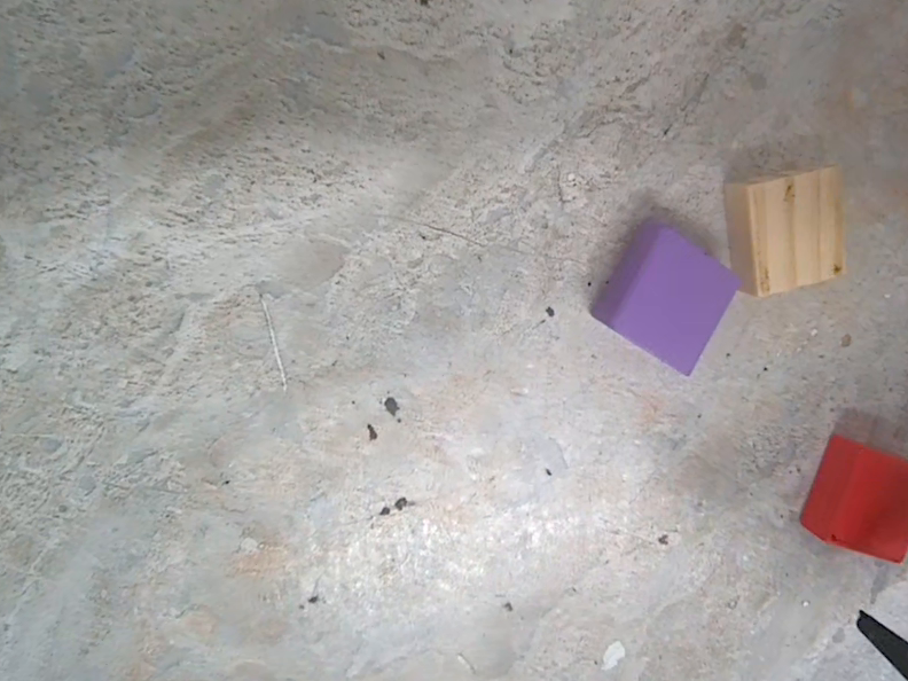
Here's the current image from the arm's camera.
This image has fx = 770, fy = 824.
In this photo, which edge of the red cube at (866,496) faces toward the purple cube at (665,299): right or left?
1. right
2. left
2. left
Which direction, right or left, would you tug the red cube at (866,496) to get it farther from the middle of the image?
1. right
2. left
1. right
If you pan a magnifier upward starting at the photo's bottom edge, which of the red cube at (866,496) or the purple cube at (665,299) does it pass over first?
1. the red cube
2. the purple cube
1. the red cube
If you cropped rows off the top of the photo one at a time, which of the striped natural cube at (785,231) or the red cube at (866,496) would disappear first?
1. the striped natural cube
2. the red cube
1. the striped natural cube
